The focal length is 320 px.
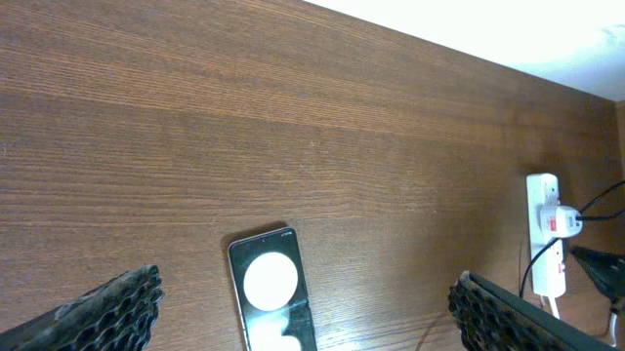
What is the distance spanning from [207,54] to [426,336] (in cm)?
42.9

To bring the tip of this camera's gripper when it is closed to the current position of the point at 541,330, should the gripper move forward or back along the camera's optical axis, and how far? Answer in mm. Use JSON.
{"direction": "back", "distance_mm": 31}

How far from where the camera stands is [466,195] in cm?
47.4

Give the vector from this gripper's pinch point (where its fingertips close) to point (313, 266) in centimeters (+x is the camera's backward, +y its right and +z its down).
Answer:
(-25.0, 0.2, 6.5)

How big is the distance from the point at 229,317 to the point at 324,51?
1.011 feet

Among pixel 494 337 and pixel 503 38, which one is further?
pixel 503 38

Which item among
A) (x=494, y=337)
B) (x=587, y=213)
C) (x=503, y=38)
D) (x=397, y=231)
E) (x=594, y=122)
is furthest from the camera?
(x=594, y=122)

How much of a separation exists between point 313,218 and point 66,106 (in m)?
0.246

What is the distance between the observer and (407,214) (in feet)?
1.365

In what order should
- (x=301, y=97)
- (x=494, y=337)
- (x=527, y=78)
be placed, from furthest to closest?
1. (x=527, y=78)
2. (x=301, y=97)
3. (x=494, y=337)

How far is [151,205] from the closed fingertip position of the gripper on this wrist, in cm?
23.0

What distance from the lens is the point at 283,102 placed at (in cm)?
34.6

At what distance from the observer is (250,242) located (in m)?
0.309

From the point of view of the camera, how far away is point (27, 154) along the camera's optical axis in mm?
241

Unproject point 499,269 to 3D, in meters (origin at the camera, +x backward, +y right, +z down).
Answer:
(-0.496, 0.294, 0.148)

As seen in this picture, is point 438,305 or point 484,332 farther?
point 438,305

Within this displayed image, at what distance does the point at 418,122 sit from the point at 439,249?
17.9cm

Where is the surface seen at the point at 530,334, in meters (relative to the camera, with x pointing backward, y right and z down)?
(-0.067, 0.046, 0.034)

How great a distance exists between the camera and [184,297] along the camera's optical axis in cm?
28.3

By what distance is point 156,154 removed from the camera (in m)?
0.283

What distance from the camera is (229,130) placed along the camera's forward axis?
316 mm

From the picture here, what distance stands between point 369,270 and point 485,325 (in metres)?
0.306

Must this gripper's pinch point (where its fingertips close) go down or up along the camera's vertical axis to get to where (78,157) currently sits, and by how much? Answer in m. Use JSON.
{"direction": "up", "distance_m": 0.049}

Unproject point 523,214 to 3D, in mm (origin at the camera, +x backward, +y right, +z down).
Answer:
(-541, 363, 65)

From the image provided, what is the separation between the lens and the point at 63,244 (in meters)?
0.246

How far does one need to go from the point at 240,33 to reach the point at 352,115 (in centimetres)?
15.5

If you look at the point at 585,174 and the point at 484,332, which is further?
the point at 585,174
